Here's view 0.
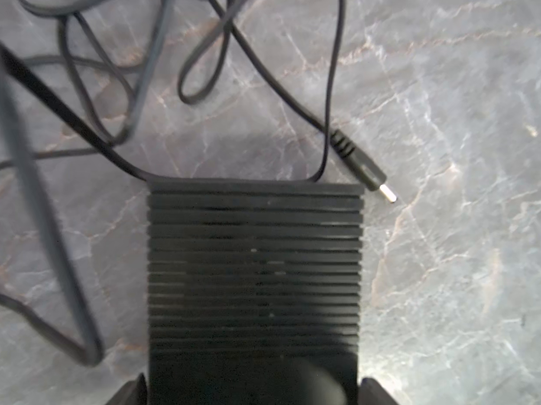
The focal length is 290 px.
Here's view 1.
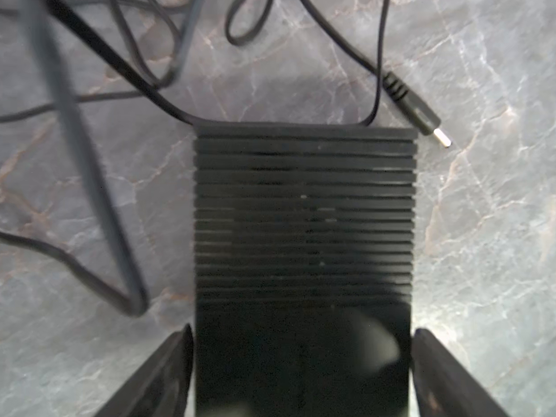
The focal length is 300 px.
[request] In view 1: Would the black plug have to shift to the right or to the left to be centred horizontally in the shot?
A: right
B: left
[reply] B
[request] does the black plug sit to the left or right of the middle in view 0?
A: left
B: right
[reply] B
